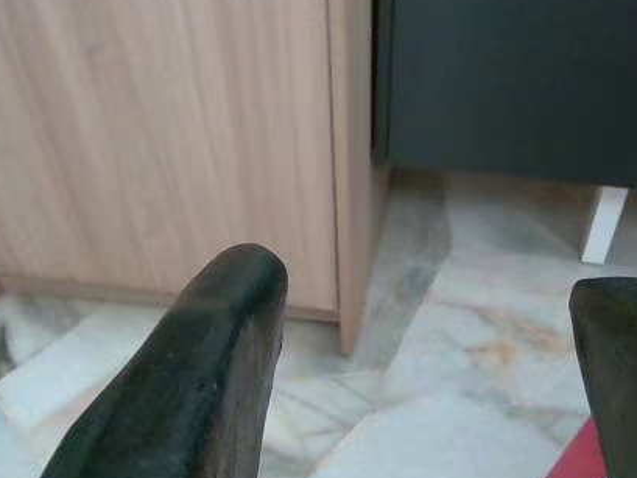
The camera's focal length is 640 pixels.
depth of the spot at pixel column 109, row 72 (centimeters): 67.6
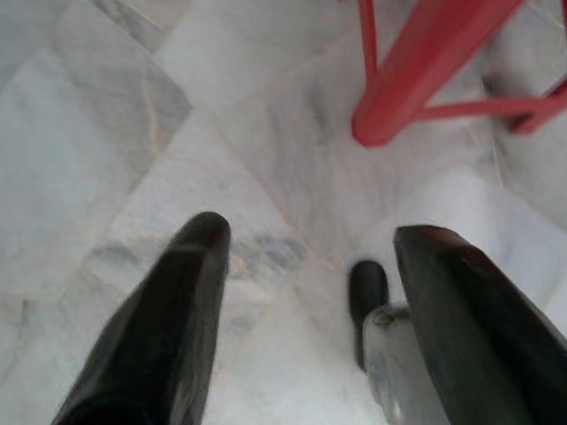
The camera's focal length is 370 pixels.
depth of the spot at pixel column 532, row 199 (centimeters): 64.3
